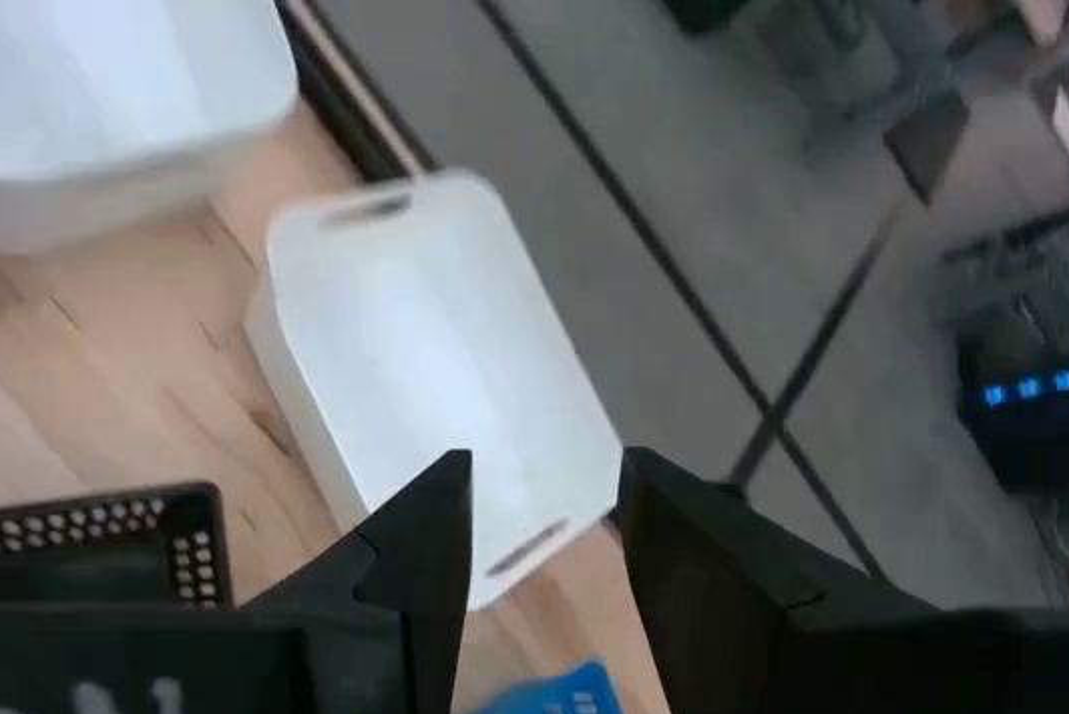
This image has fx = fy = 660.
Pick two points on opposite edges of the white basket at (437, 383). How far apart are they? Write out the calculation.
True size ~ 20.5 cm
Edge pixels: (338, 194), (523, 576)
Apparent size = sqrt((523 - 338)**2 + (576 - 194)**2) = 424 px
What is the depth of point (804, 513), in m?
1.914
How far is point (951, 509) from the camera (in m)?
2.424
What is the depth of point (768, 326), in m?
2.102
